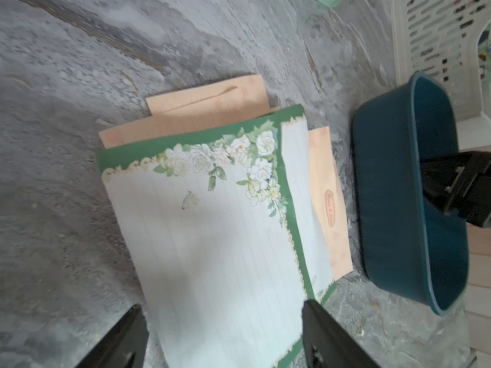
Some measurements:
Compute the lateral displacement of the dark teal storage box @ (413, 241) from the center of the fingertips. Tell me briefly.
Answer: Looks like 0.182 m right.
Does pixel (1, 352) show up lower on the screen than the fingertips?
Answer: Yes.
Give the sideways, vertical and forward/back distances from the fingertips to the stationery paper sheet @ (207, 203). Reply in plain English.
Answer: 0.011 m left, 0.017 m up and 0.056 m forward in the gripper frame.
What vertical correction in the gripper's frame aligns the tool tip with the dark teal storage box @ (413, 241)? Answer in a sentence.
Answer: The TCP, moving up or down in gripper coordinates to center on the dark teal storage box @ (413, 241), needs to go 0.049 m down.
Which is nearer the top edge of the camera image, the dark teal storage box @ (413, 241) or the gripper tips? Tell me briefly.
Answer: The dark teal storage box @ (413, 241) is closer to the top edge than the gripper tips.
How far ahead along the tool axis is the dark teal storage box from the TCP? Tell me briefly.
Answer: Looks like 0.101 m.
